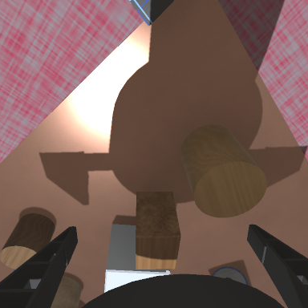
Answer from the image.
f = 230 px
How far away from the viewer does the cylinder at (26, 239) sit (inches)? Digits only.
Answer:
5.8
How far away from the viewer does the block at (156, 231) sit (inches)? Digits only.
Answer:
5.1
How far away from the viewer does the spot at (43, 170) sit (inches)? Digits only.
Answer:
5.8
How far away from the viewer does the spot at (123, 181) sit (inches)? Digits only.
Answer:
6.1
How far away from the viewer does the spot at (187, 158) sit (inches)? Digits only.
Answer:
5.0
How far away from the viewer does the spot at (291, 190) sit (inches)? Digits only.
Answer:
6.6
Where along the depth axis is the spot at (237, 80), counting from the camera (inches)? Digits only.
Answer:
4.9
